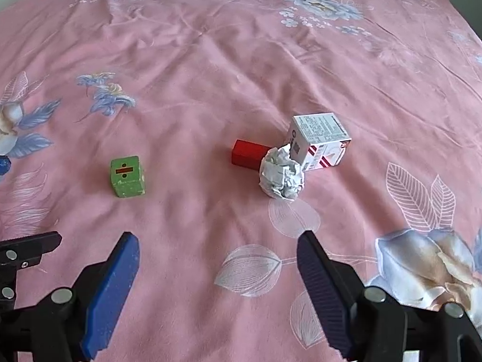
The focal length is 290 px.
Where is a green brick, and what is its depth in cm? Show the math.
Position in the image: (128, 181)
Edges: (124, 157), (130, 196)
Size in the image = sqrt((130 - 124)^2 + (196 - 157)^2) = 39 px
Physical size ≈ 3.9 cm
Distance from the camera = focal length * physical size / size in the image = 290 * 3.9 / 39 = 29.0 cm
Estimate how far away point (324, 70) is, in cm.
42.6
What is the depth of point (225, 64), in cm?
43.6
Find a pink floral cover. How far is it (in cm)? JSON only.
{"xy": [170, 51], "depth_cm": 46.4}
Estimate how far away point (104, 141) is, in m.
0.331
